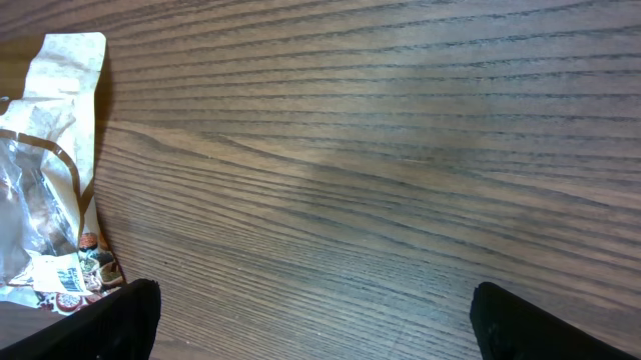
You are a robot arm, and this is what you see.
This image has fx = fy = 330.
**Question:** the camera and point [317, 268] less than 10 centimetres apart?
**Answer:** Nope

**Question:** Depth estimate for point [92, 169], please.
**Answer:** Around 23.7 centimetres

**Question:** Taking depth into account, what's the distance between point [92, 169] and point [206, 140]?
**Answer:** Around 10.4 centimetres

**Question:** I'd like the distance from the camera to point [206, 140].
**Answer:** Around 20.1 centimetres

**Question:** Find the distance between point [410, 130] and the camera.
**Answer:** Around 16.1 centimetres

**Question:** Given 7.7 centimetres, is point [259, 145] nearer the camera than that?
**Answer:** Nope

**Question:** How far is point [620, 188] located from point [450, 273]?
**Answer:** Around 8.2 centimetres

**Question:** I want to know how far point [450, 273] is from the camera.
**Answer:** Around 16.9 centimetres

